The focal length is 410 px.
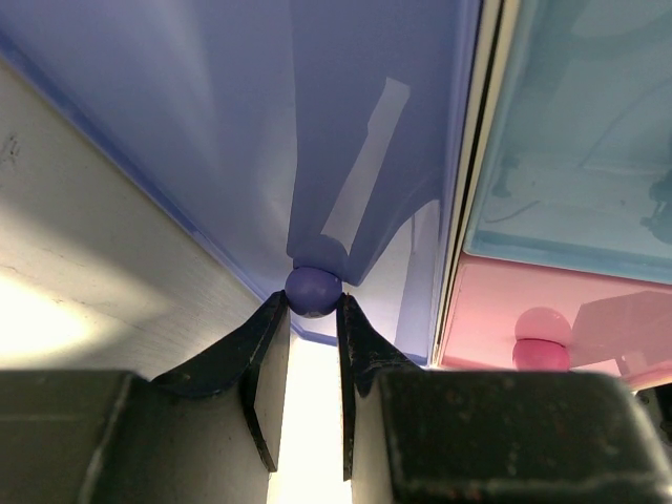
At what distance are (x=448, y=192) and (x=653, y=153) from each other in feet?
0.116

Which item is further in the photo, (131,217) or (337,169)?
(131,217)

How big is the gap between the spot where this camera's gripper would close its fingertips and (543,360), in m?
0.088

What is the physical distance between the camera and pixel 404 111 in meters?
0.072

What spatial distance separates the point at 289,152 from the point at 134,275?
0.196 feet

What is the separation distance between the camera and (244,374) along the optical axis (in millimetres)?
78

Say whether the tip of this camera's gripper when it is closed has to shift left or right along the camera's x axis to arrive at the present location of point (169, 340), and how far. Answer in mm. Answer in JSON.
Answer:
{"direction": "left", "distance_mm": 46}

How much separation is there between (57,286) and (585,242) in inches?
4.83

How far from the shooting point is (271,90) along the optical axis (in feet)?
0.244

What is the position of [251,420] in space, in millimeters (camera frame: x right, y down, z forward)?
(-16, 33, 83)

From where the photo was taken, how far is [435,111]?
0.070 metres

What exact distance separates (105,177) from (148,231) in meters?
0.021

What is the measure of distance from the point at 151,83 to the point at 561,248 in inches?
3.92

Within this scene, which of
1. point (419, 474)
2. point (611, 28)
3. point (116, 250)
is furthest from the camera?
point (116, 250)

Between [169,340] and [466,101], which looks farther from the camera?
[169,340]

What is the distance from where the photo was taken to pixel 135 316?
0.386 feet

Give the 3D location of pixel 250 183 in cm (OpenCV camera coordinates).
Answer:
(-1.9, -1.8, 10.2)

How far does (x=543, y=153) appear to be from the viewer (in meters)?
0.076

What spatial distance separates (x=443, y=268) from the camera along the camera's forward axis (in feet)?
0.376

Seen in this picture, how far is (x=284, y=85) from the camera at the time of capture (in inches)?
2.86

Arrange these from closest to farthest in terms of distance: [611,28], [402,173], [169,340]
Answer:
1. [611,28]
2. [402,173]
3. [169,340]

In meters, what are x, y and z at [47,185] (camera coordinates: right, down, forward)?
(-0.059, -0.015, 0.086)

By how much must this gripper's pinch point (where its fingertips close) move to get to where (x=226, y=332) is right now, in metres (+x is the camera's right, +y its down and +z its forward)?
(-0.036, 0.015, 0.020)

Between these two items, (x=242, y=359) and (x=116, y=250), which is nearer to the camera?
(x=242, y=359)

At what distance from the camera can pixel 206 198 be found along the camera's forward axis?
0.114m

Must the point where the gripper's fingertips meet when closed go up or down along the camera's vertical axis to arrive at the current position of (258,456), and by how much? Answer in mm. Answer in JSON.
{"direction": "down", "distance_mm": 28}

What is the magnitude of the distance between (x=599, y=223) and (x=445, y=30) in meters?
0.060
